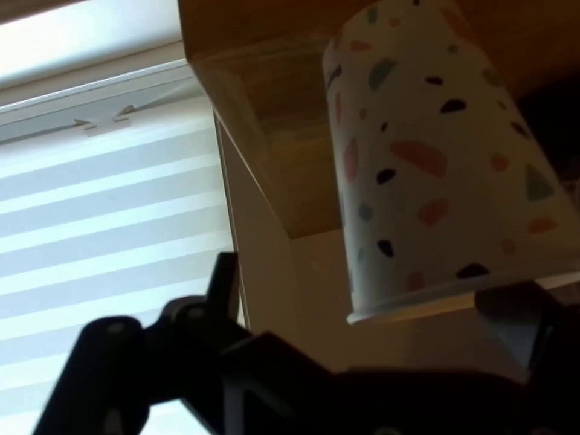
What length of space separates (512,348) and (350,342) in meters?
0.314

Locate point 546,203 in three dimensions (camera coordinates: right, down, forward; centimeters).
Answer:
(7.3, -0.4, 12.9)

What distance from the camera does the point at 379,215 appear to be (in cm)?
14.1

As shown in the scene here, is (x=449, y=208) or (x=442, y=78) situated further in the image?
(x=442, y=78)

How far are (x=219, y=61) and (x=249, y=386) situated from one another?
14.3 cm

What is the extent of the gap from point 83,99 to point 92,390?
2.257ft

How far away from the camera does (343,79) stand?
0.170 m

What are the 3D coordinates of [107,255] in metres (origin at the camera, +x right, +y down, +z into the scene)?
(-0.246, 0.052, 0.590)

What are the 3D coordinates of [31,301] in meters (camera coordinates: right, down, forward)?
(-0.349, 0.113, 0.586)

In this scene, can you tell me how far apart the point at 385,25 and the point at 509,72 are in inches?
4.46

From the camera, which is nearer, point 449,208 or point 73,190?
point 449,208

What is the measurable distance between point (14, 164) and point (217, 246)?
35.3 centimetres

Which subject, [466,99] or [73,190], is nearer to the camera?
[466,99]

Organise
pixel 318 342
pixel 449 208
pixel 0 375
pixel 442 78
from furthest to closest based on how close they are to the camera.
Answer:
pixel 0 375, pixel 318 342, pixel 442 78, pixel 449 208

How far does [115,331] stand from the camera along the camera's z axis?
0.338 feet

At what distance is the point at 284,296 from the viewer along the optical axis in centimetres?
47.5

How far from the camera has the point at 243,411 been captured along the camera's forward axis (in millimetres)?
98

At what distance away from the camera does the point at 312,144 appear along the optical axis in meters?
0.276

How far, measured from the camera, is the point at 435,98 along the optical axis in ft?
0.480

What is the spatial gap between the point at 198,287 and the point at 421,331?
0.274m

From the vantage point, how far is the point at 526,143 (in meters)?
0.142

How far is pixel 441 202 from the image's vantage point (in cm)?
13.1

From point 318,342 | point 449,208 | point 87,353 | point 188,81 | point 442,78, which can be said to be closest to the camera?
point 87,353
